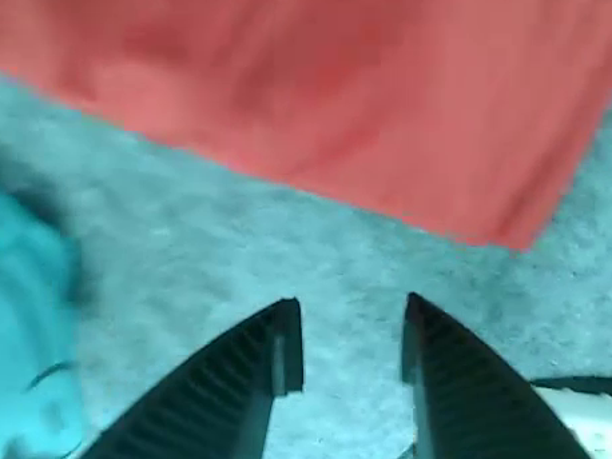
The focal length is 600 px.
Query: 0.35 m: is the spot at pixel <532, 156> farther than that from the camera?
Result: nope
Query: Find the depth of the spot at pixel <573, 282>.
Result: 0.206 m
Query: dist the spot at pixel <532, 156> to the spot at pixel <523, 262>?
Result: 0.041 m
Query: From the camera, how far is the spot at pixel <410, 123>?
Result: 0.169 m
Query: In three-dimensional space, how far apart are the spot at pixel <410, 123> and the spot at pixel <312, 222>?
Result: 0.047 m
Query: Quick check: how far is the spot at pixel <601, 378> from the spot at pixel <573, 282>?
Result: 0.046 m
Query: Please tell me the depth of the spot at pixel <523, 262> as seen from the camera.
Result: 0.202 m
